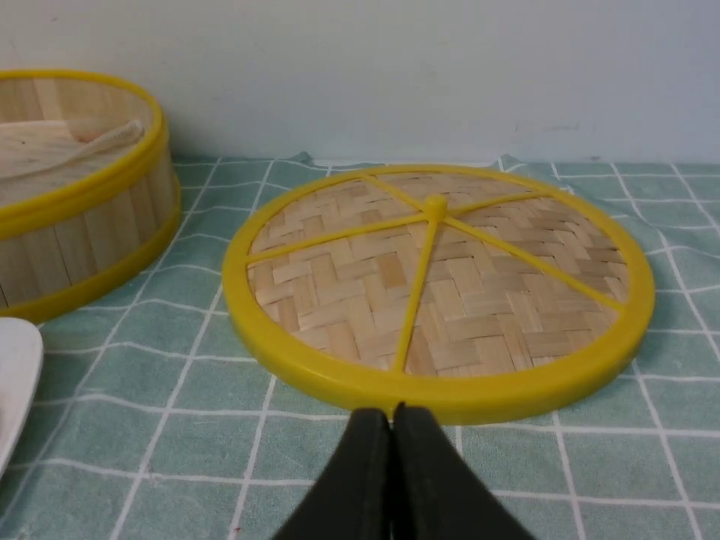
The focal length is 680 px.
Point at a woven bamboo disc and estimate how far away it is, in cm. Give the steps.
Pixel: (445, 278)
Edge pixels: (225, 263), (648, 319)
Size in the image = sqrt((648 - 225)^2 + (319 - 263)^2) = 427 px
True size ≈ 24.4 cm
Depth = focal length * true size / size in the image = 680 * 24.4 / 427 = 38.9 cm
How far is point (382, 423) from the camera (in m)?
0.107
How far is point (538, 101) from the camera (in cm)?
55.1
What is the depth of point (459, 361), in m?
0.335
